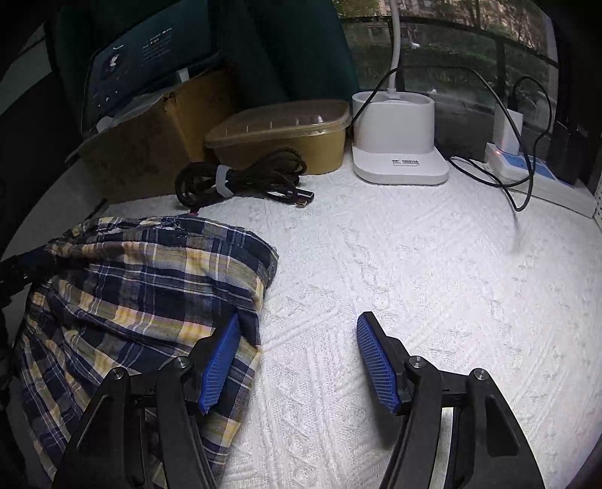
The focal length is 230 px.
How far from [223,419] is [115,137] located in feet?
1.021

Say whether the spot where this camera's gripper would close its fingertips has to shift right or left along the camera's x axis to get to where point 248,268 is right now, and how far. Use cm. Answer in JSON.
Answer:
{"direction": "left", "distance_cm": 2.9}

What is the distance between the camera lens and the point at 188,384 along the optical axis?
0.066 meters

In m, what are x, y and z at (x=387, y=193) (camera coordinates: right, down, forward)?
(0.078, -0.055, 0.186)

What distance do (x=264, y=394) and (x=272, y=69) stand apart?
331 millimetres

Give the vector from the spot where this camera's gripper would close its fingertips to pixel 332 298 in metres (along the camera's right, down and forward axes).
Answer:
(0.020, -0.012, 0.008)

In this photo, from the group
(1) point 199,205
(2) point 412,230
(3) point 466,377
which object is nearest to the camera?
(3) point 466,377

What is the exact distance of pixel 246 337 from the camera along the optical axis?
0.386 ft

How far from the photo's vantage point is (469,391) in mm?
55

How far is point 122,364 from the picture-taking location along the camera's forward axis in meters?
0.095

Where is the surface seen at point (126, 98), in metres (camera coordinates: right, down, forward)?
(-0.212, -0.198, 0.179)

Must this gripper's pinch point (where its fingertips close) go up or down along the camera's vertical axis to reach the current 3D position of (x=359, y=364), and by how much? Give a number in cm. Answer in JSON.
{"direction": "down", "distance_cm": 1.9}

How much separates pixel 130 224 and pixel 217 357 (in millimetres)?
113

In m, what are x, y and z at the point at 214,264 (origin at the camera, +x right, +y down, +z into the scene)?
(-0.045, 0.004, 0.120)

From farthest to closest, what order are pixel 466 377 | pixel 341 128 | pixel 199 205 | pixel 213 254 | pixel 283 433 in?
1. pixel 199 205
2. pixel 341 128
3. pixel 213 254
4. pixel 283 433
5. pixel 466 377

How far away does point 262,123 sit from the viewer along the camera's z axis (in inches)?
8.20

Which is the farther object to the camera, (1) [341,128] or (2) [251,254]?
(1) [341,128]

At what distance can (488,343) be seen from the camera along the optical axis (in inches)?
3.65

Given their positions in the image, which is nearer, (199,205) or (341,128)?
(341,128)

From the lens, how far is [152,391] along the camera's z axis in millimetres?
61

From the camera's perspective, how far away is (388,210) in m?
0.174

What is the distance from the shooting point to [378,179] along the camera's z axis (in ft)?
0.630

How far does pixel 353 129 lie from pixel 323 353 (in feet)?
0.706

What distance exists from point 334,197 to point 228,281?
12.2 centimetres

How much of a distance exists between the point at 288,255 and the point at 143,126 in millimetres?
209

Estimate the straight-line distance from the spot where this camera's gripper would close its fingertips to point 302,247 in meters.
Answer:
0.058
